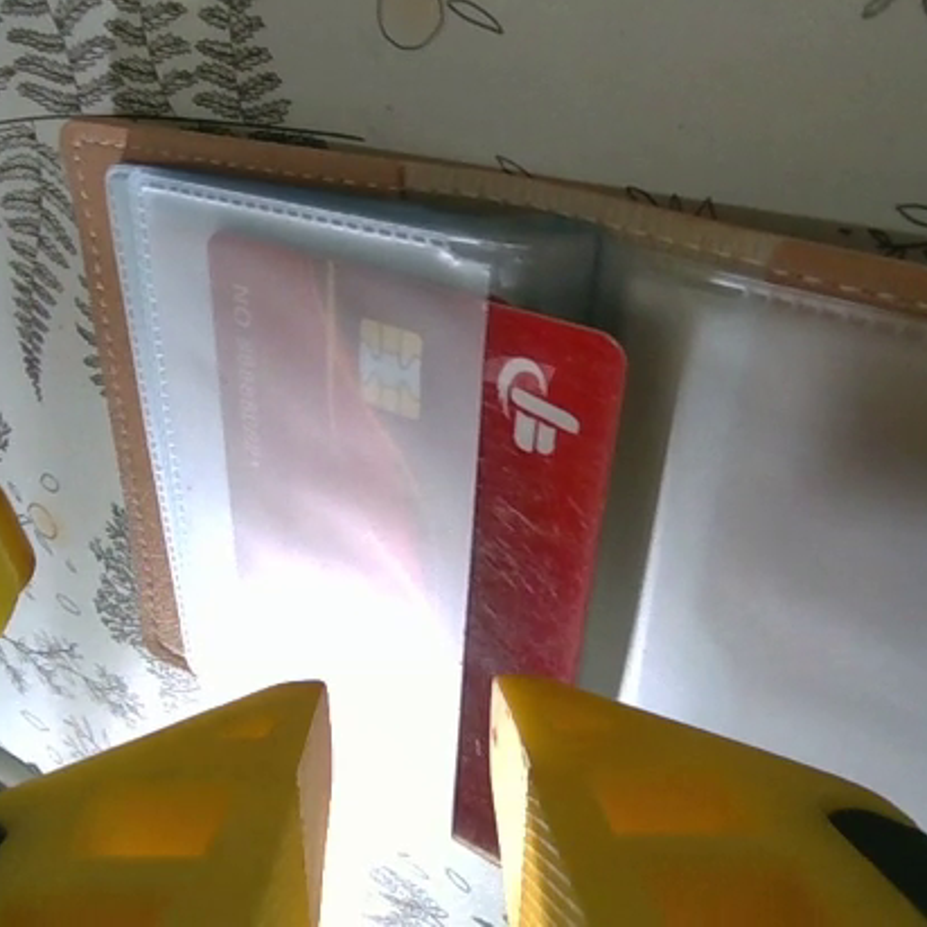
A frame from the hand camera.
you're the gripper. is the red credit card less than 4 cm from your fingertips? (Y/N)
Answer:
Y.
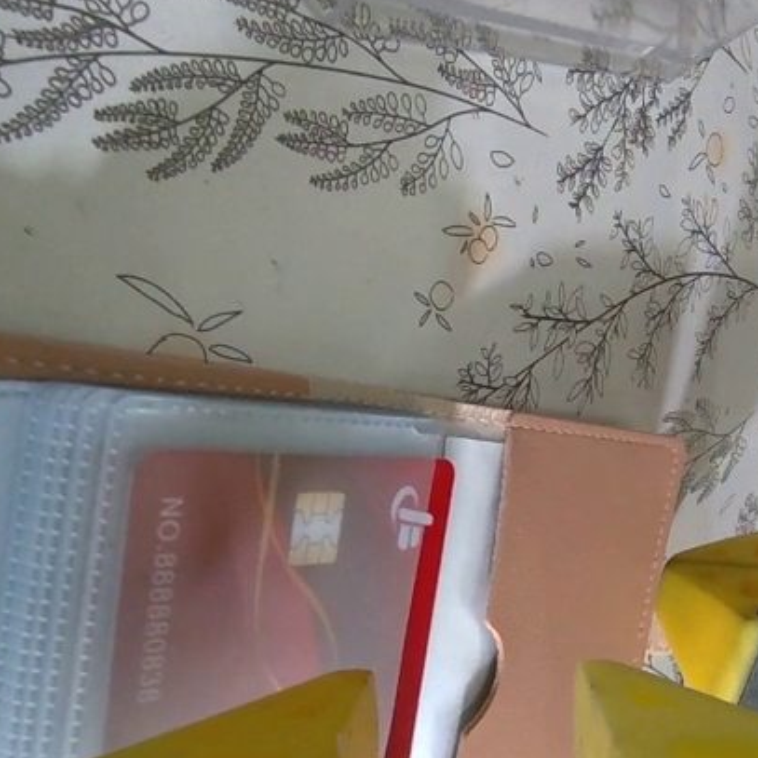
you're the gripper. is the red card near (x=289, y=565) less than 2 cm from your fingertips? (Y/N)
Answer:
N.
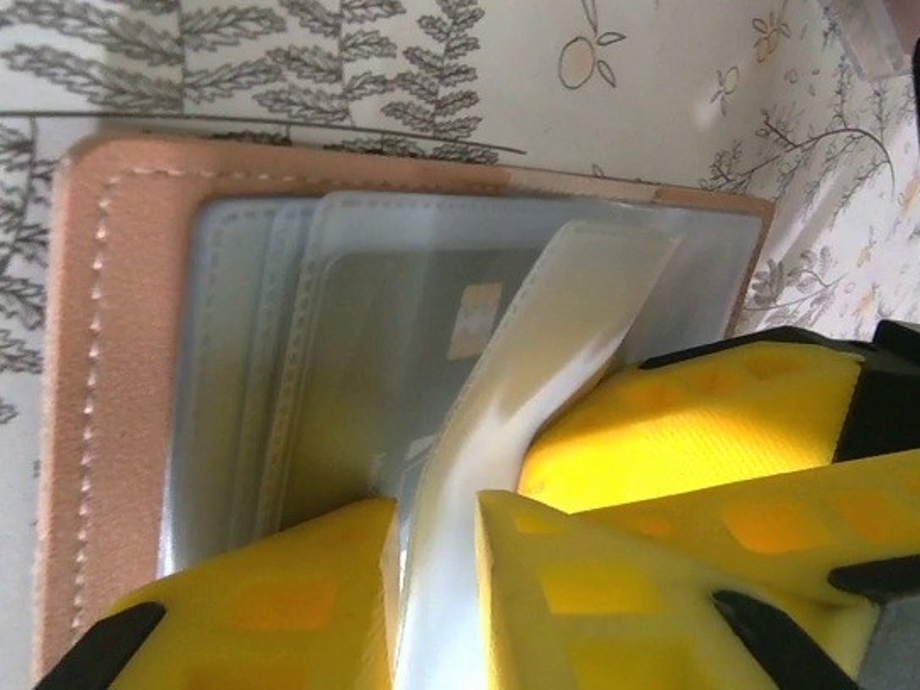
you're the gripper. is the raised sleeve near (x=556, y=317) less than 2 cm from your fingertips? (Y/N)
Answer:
N.
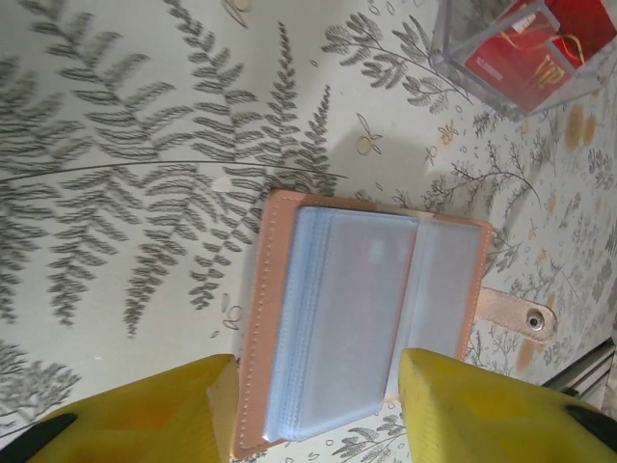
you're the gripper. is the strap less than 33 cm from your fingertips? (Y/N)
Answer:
Y.
